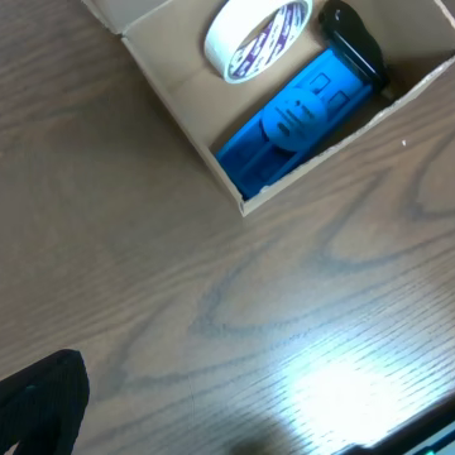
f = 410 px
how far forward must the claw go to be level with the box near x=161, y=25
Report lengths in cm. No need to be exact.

Estimated 24 centimetres.

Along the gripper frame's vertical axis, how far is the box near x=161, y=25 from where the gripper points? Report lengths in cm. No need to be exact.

It's 7 centimetres up.

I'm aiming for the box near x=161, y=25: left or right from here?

Going by the photo, left.

